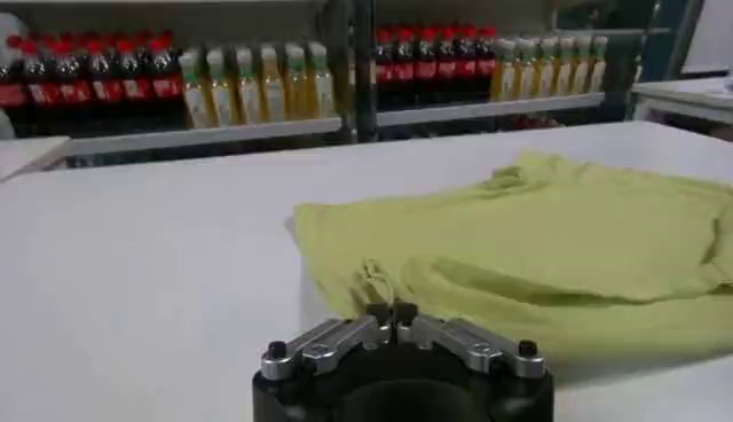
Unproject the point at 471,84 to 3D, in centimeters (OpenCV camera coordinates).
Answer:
(34.6, -43.9, 126.0)

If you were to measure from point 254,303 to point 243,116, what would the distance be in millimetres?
919

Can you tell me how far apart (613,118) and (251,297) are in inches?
60.56

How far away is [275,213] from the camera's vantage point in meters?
0.454

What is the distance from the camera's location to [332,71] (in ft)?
3.770

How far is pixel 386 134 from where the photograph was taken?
142.6 cm

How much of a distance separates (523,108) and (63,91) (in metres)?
1.381

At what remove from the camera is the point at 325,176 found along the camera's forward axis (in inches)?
22.13

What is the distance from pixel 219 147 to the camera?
127.5cm

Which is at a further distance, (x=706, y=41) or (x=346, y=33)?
(x=706, y=41)

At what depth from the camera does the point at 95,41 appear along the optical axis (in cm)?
98.1

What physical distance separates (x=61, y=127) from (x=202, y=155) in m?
0.388

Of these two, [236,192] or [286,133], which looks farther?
[286,133]

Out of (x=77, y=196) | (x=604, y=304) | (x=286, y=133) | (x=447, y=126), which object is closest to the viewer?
(x=604, y=304)

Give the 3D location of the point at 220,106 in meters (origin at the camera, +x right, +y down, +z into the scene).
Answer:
(-0.419, -0.313, 1.073)

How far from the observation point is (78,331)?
0.284 metres

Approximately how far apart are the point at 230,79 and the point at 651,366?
1.118m

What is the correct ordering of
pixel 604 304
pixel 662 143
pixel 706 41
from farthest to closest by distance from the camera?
pixel 706 41, pixel 662 143, pixel 604 304

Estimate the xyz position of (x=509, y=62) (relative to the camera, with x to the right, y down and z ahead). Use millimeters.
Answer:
(471, -510, 1251)

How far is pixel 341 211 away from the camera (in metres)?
0.428

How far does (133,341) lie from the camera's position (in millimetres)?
275

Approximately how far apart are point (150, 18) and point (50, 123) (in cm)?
44.7
